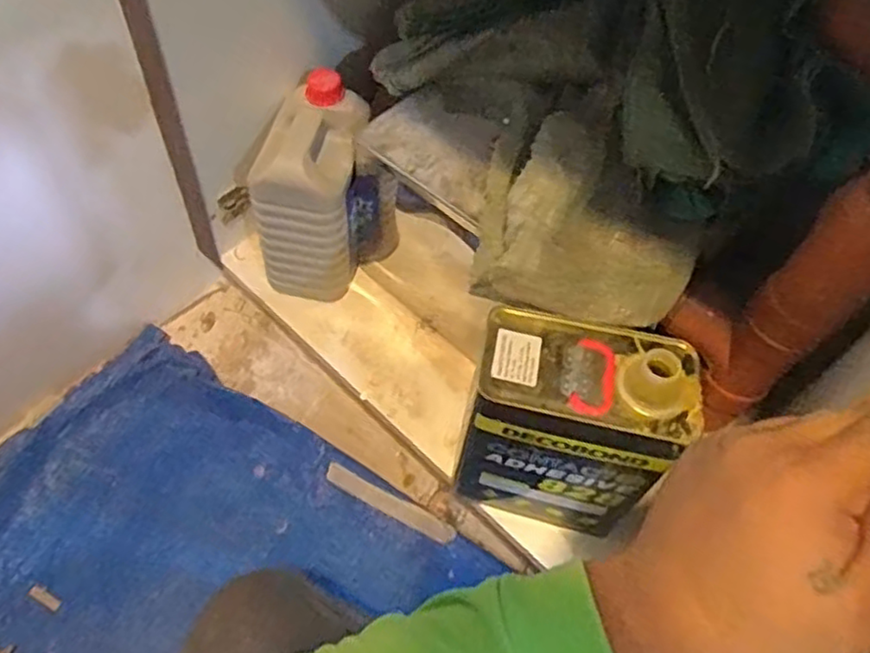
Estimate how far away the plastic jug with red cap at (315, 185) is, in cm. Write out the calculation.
Endpoints: (319, 67), (299, 298)
Actual span ≈ 28.4 cm
Apparent span = √((319 - 299)² + (298 - 67)²) = 232 px
Focal length ≈ 670 px
Depth = focal length · actual span / apparent span = 670 · 28.4 / 232 = 82.0 cm
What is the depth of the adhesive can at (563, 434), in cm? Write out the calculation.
Endpoints: (474, 388), (699, 436)
Actual span ≈ 20.7 cm
Apparent span = √((699 - 474)² + (436 - 388)²) = 230 px
Depth = focal length · actual span / apparent span = 670 · 20.7 / 230 = 60.3 cm
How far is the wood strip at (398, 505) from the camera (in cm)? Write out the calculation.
Endpoints: (327, 469), (454, 539)
Actual span ≈ 17.3 cm
Apparent span = √((454 - 327)² + (539 - 469)²) = 145 px
Depth = focal length · actual span / apparent span = 670 · 17.3 / 145 = 79.9 cm
